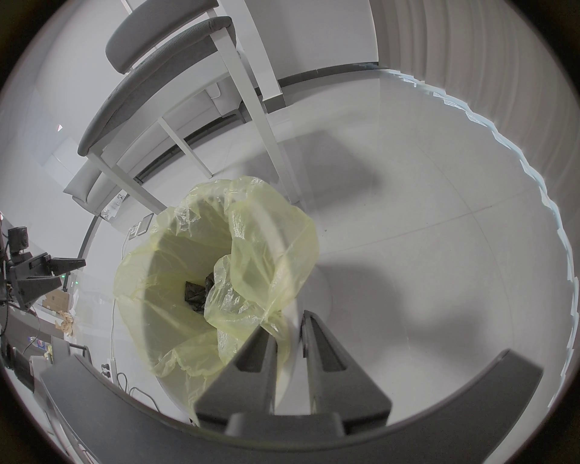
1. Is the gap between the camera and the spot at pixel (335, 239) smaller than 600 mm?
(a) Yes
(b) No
a
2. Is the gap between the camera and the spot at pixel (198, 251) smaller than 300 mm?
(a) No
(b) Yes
b
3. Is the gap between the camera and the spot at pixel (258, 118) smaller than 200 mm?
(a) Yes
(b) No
b
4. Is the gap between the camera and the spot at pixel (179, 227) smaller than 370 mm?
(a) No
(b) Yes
b
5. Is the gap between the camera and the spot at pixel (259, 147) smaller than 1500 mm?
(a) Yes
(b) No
a
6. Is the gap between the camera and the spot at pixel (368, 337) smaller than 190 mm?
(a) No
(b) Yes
a
